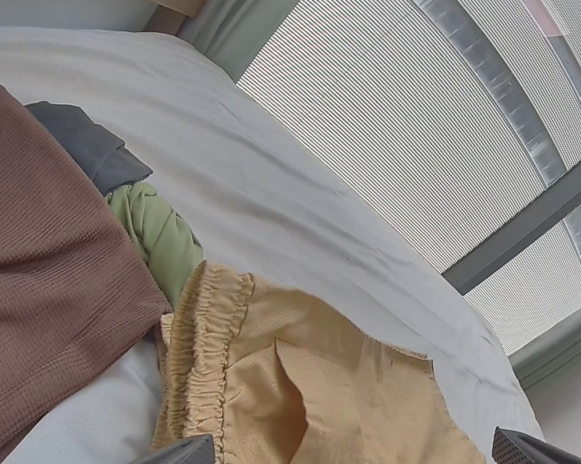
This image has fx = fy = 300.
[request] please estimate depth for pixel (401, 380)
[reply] 385 millimeters
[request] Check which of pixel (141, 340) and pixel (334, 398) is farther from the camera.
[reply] pixel (334, 398)
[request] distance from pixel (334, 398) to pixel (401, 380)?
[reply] 219 millimeters
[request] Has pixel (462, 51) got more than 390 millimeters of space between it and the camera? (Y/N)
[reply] Y
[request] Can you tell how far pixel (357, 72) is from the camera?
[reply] 1062 millimeters
